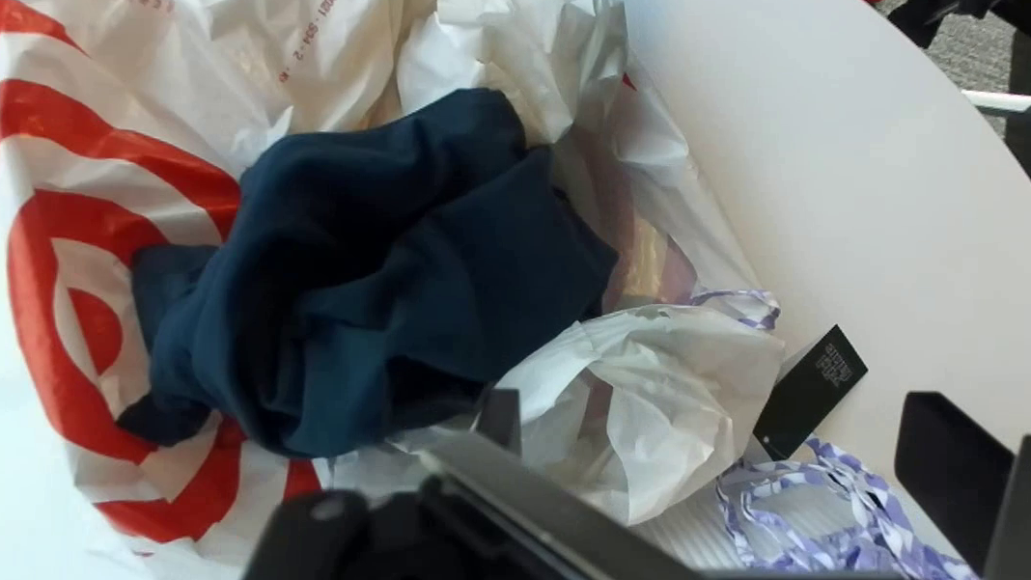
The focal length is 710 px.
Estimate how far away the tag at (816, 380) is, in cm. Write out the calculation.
Real size: about 8.6 cm
Edge pixels: (762, 442), (850, 344)
Apparent size = sqrt((850 - 762)^2 + (442 - 344)^2) = 132 px
Depth = focal length * real size / apparent size = 710 * 8.6 / 132 = 46.3 cm
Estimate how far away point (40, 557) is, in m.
0.407
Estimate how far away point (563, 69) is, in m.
0.349
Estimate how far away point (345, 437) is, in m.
0.296
